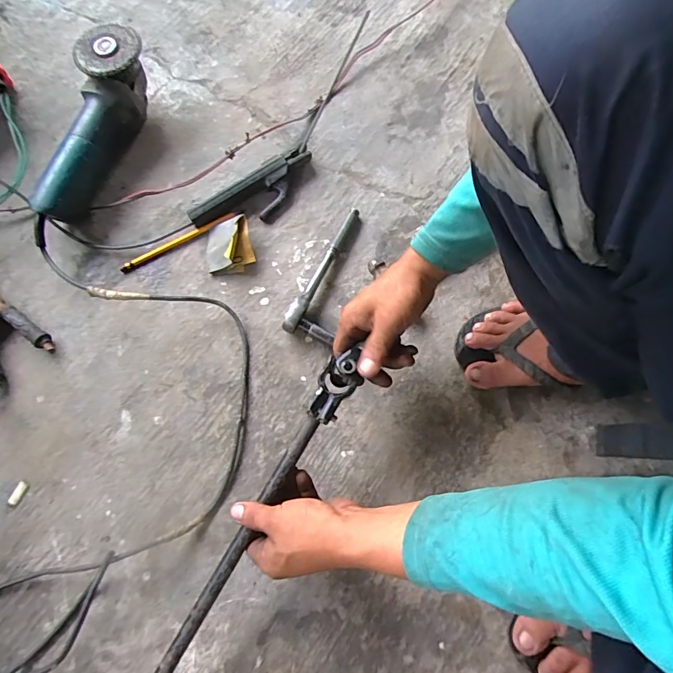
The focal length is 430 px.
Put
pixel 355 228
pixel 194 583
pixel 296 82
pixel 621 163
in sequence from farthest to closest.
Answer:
pixel 296 82 > pixel 355 228 > pixel 194 583 > pixel 621 163

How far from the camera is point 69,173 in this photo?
0.574m

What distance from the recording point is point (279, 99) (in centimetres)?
67.1

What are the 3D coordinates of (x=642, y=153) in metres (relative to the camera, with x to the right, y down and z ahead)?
(0.128, -0.076, 0.180)

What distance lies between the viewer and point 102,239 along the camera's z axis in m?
0.610

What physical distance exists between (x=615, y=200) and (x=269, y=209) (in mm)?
481

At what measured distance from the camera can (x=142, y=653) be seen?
46.5cm

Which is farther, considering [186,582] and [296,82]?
[296,82]

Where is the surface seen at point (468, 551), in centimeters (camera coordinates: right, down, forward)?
(9.5, 15.4, 31.0)

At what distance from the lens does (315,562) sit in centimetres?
37.7

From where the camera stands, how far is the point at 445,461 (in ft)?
1.683

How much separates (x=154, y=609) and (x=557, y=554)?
42.8 cm

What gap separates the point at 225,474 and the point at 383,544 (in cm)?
24.2

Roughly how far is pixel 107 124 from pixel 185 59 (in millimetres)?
191

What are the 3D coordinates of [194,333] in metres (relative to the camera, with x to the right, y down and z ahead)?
(-0.187, -0.003, 0.571)

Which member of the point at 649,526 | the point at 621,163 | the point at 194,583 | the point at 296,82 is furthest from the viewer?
the point at 296,82

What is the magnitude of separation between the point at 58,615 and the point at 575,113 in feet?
2.130

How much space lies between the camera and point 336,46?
0.706 m

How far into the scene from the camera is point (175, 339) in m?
0.570

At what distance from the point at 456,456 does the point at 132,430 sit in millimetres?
398

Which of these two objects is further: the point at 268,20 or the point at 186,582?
the point at 268,20

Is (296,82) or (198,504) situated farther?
(296,82)

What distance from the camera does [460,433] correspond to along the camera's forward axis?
1.710ft
